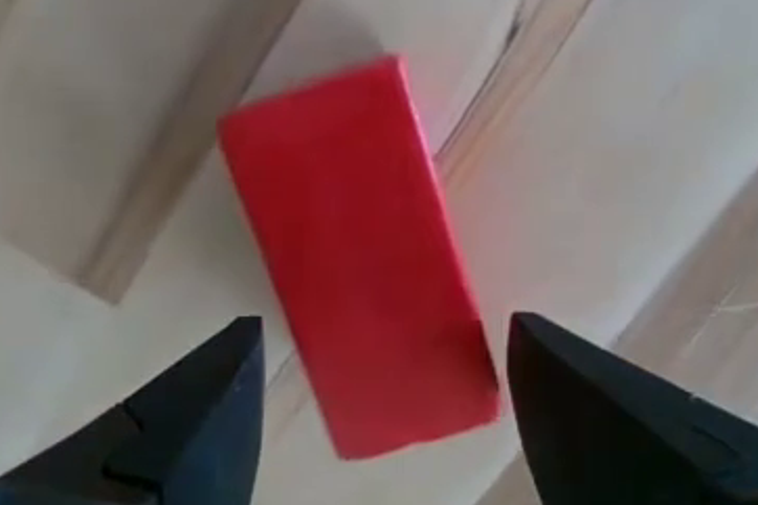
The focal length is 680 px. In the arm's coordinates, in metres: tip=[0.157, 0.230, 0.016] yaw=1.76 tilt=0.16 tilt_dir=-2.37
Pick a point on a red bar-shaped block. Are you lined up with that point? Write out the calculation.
Red bar-shaped block: at (365, 254)
Spot straight below the gripper: (394, 342)
Gap right in the picture ≈ -0.005 m
Gap up in the picture ≈ 0.015 m
Picture right, in the arm's axes = (cos(yaw), sin(yaw)) = (cos(1.76), sin(1.76)) = (-0.188, 0.982)
Picture up, in the arm's axes = (-sin(yaw), cos(yaw)) = (-0.982, -0.188)
Move = gap right × picture right + gap up × picture up = -0.005 × (-0.188, 0.982) + 0.015 × (-0.982, -0.188) = (-0.014, -0.008) m
Target = tip + move = (0.157, 0.230) + (-0.014, -0.008) = (0.143, 0.222) m
Distance to move = √((-0.014)² + (-0.008)²) = 0.016 m
Lined up (within 0.02 m)? 0.016 < 0.02, so yes
